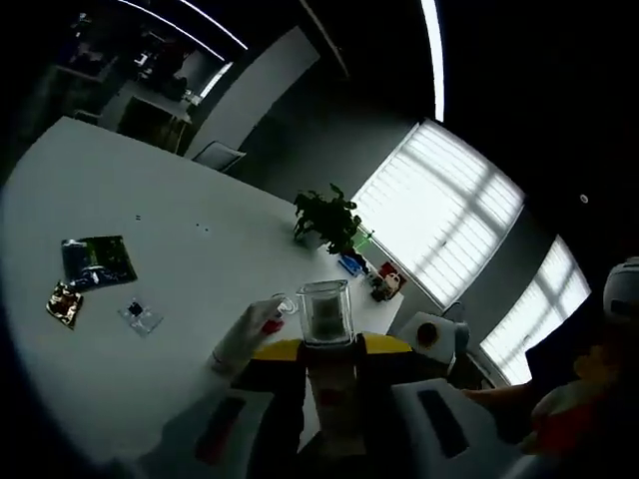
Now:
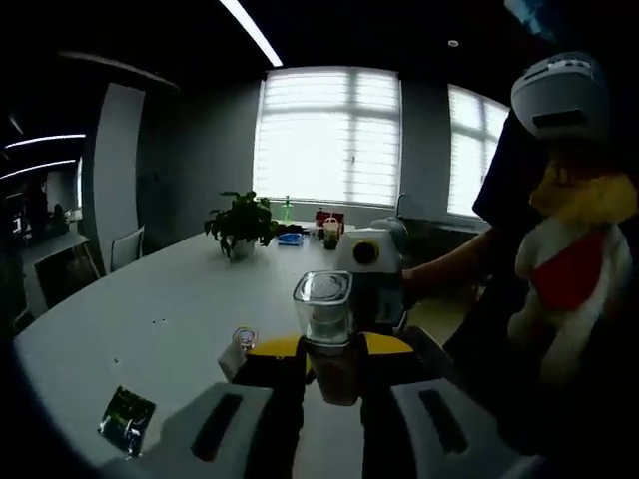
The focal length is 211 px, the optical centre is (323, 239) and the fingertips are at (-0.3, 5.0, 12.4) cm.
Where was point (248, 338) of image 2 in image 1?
[285, 308]
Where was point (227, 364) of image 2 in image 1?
[254, 312]
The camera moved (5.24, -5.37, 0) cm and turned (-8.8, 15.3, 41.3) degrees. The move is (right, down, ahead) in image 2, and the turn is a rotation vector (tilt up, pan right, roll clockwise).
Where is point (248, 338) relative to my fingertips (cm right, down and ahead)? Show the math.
Match in image 1: (285, 308)
Lens distortion: too large to triangulate
Depth: about 28.6 cm
Right of the camera: about -11.7 cm
Down from the camera: about 15.5 cm
Offset = (right, down, depth) - fingertips = (-11.7, 15.5, 28.6) - (-0.3, 5.0, 12.4) = (-11.4, 10.5, 16.2) cm
Between the fingers? no
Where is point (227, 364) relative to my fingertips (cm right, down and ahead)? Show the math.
Match in image 1: (254, 312)
Lens distortion: too large to triangulate
Depth: about 22.2 cm
Right of the camera: about -12.8 cm
Down from the camera: about 16.7 cm
Offset = (right, down, depth) - fingertips = (-12.8, 16.7, 22.2) - (-0.3, 5.0, 12.4) = (-12.5, 11.7, 9.8) cm
Between the fingers? no
